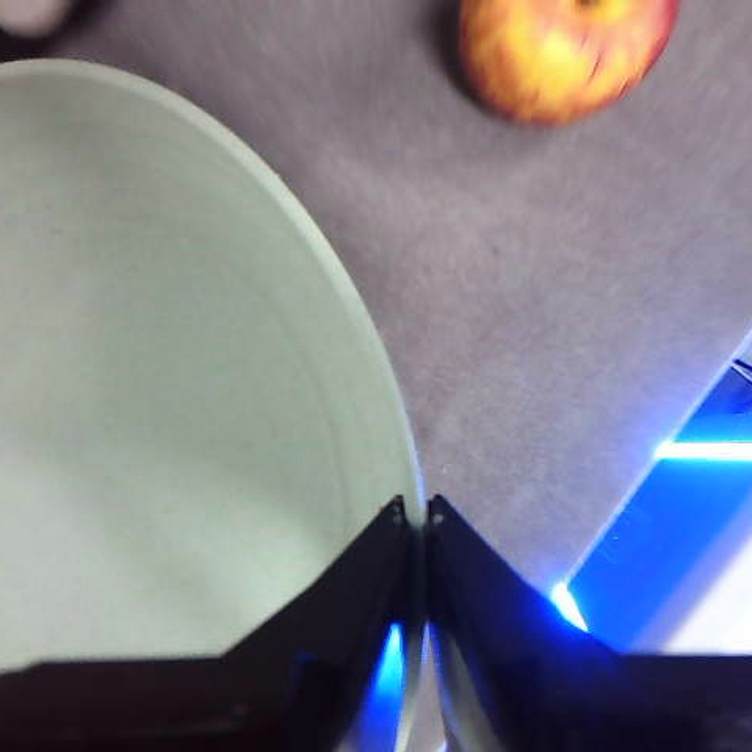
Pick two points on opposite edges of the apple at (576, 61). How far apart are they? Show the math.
Actual size ≈ 6.6 cm
Edge pixels: (462, 61), (654, 61)
Size in the image = 654 - 462 = 192 px
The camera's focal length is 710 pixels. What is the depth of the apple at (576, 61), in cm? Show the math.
Depth = focal length · actual size / size in the image = 710 · 6.6 / 192 = 24.4 cm
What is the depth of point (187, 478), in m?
0.18
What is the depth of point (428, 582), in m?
0.11
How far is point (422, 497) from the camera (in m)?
0.13
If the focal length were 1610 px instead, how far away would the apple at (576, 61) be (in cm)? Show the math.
Depth = focal length · actual size / size in the image = 1610 · 6.6 / 192 = 55.3 cm
